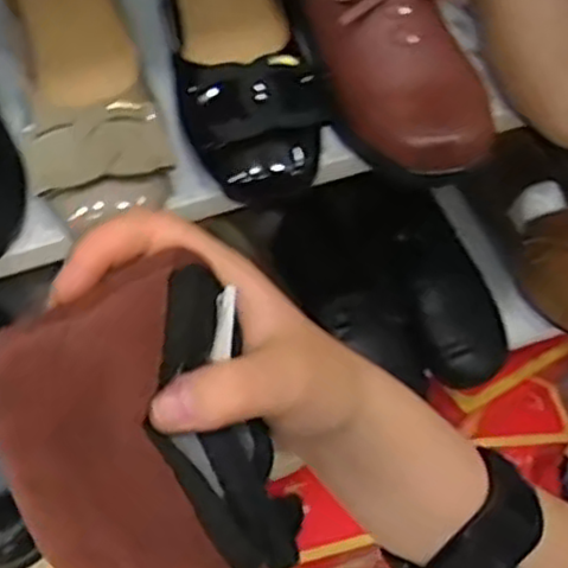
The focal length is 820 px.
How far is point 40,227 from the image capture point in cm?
41.4

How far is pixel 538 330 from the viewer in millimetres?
788

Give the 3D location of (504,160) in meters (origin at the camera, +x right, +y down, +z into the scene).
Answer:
(0.201, -0.114, 0.772)

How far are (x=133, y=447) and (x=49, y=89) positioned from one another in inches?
11.13

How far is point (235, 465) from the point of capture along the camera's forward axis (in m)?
0.26

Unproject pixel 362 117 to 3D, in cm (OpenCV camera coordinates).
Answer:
(4.0, -8.5, 42.2)

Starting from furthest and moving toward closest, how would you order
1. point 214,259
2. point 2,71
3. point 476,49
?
1. point 476,49
2. point 2,71
3. point 214,259

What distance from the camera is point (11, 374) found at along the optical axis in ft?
0.73

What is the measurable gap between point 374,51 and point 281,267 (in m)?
0.45

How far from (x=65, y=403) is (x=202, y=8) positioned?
0.32 meters

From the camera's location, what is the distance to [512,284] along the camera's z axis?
31.13 inches

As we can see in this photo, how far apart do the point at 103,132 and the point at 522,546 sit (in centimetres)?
26.5

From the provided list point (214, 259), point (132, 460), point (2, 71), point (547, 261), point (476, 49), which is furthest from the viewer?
point (547, 261)

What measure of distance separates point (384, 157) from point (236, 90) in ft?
0.28

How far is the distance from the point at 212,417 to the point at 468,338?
1.743 ft

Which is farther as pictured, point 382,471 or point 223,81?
point 223,81

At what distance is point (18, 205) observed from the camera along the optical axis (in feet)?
1.35

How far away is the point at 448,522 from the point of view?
34.9 centimetres

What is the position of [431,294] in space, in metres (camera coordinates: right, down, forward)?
(0.127, 0.009, 0.733)

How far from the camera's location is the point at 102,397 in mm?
222

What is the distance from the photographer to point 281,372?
259mm

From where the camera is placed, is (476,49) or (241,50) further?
(476,49)

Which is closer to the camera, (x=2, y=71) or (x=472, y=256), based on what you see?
(x=2, y=71)
